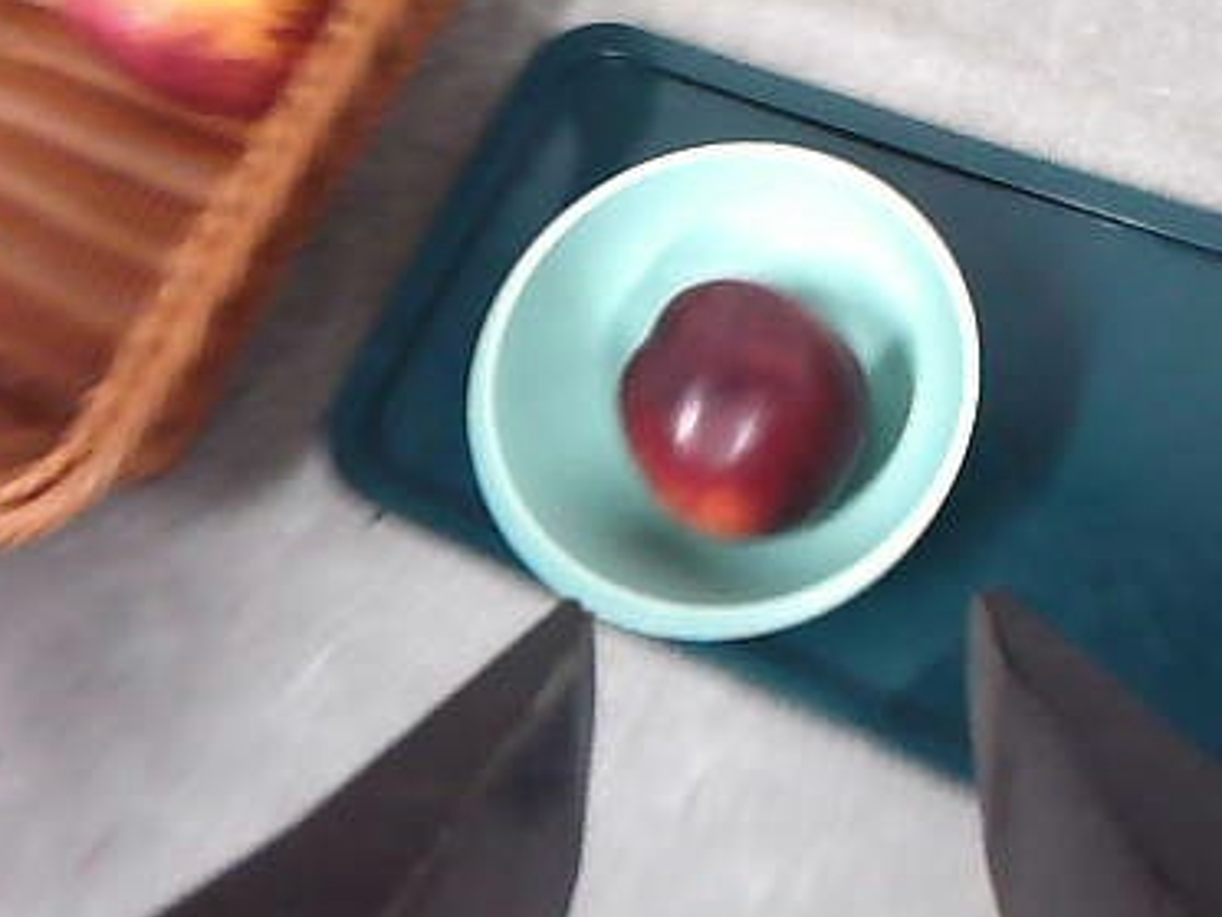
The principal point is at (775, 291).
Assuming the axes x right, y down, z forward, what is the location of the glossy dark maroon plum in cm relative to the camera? (-0.7, 2.6, 33.8)
